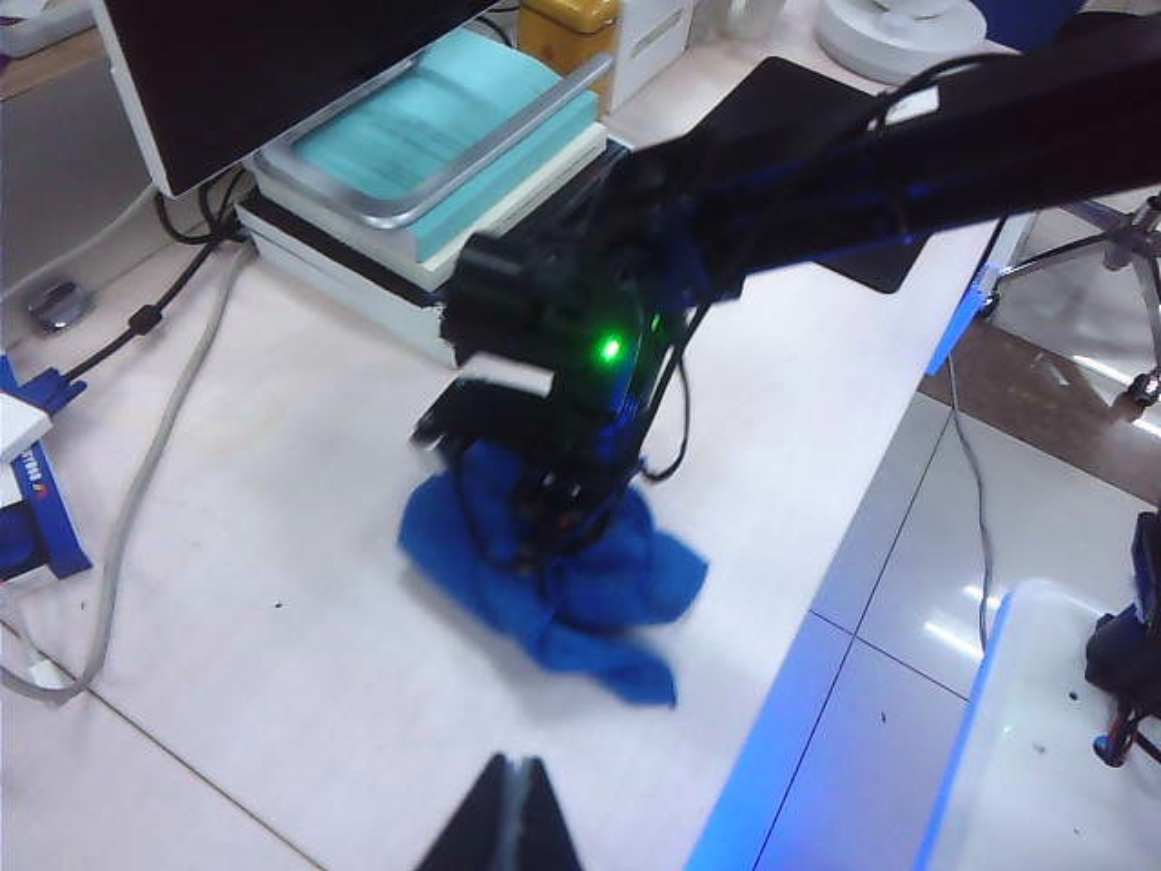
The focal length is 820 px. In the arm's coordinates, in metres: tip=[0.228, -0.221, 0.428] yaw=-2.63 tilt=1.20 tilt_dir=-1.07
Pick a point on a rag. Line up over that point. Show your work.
Rag: at (581, 588)
Spot straight below the gripper: below the image
Error right in the image ≈ 0.011 m
Error up in the image ≈ 0.222 m
Image right, in the arm's axes = (cos(yaw), sin(yaw)) = (cos(-2.63), sin(-2.63)) = (-0.872, -0.490)
Image up, in the arm's axes = (-sin(yaw), cos(yaw)) = (0.490, -0.872)
Move = error right * image right + error up * image up = 0.011 * (-0.872, -0.490) + 0.222 * (0.490, -0.872) = (0.099, -0.199) m
New position = tip + move = (0.228, -0.221) + (0.099, -0.199) = (0.327, -0.420) m
Length of the move = sqrt(0.099^2 + (-0.199)^2) = 0.222 m
Lined up to begin with (within 0.02 m)? 0.222 >= 0.02, so no
